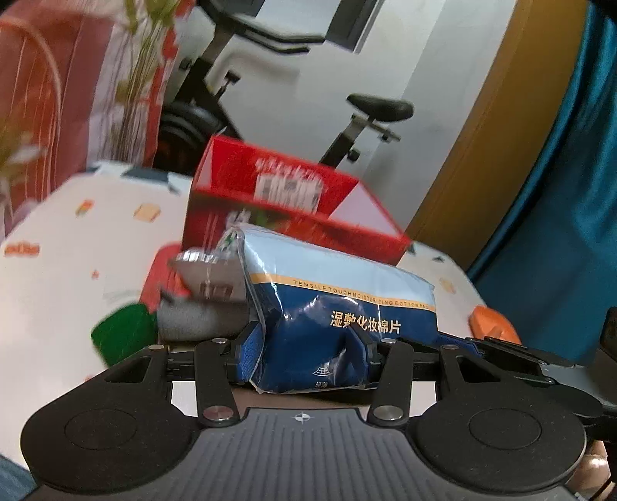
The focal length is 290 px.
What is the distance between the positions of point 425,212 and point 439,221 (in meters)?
0.05

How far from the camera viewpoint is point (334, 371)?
0.462ft

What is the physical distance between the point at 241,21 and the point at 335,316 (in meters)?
0.76

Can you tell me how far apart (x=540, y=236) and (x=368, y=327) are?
2.161 feet

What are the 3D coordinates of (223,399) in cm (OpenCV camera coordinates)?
(-2.0, 3.5, 6.3)

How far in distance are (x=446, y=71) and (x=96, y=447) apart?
1218 millimetres

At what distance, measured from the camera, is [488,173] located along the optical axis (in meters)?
0.73

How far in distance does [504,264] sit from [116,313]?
2.641ft

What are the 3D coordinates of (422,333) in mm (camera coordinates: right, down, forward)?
(76, 48, 169)

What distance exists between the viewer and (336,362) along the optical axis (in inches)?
5.57

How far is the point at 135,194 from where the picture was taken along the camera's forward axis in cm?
44.3

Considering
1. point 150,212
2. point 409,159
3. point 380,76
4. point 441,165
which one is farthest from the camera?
point 380,76

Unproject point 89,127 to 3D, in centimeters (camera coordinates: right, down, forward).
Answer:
(-41.2, -25.4, 39.6)

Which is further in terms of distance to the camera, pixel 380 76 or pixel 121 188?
pixel 380 76

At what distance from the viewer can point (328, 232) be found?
0.35 meters

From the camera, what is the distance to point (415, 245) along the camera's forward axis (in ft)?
2.45

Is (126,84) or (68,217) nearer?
(68,217)

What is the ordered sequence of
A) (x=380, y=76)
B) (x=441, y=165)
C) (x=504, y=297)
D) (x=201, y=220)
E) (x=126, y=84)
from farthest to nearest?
(x=380, y=76)
(x=441, y=165)
(x=504, y=297)
(x=126, y=84)
(x=201, y=220)

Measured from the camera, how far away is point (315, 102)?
43.67 inches

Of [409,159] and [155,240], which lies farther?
[409,159]

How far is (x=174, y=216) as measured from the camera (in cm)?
43.7

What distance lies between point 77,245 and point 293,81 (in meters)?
1.07

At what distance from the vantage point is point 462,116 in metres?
0.72
